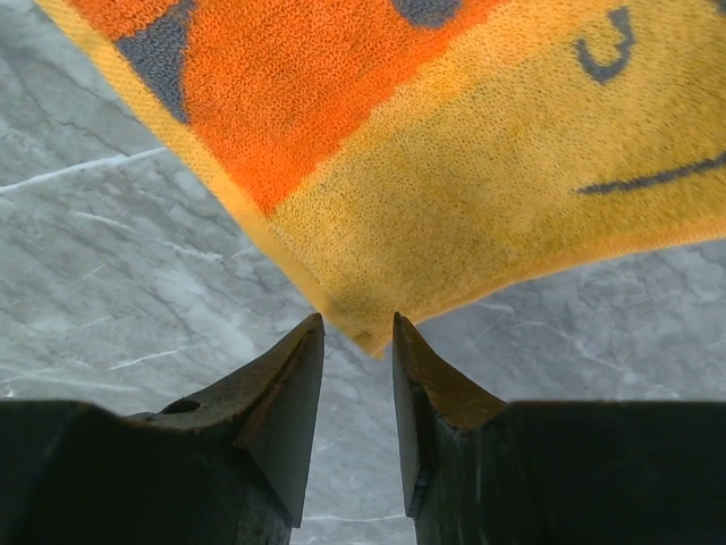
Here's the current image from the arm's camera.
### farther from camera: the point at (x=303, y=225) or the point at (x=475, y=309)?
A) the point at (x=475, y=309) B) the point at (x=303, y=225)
A)

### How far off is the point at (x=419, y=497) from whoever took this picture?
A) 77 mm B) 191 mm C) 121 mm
A)

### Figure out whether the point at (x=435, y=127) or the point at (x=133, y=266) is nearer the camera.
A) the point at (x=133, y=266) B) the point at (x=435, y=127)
B)

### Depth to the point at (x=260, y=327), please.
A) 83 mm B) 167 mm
B)

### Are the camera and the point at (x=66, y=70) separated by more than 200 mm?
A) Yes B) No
B)

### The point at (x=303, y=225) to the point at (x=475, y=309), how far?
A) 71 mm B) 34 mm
A)

